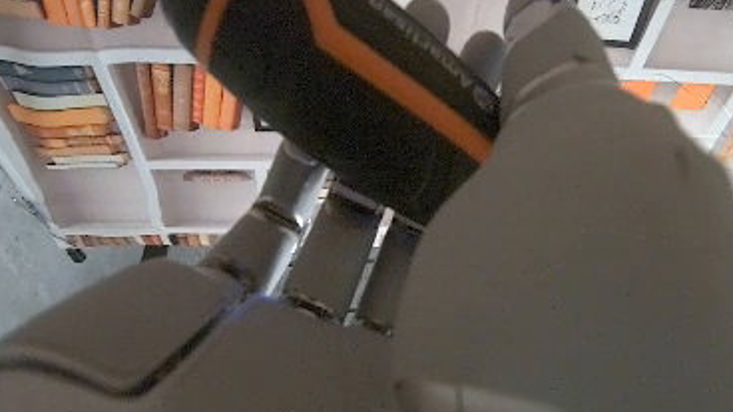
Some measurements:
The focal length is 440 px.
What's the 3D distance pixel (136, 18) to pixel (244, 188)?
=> 25.8 centimeters
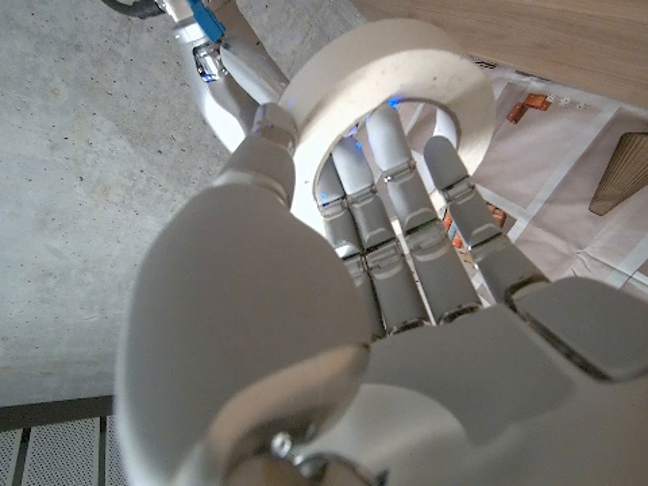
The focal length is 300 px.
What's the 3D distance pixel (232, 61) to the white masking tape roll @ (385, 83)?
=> 17.9 centimeters
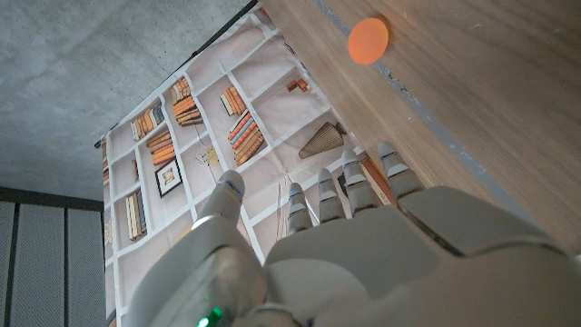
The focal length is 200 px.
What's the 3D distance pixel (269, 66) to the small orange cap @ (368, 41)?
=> 51.9 centimeters
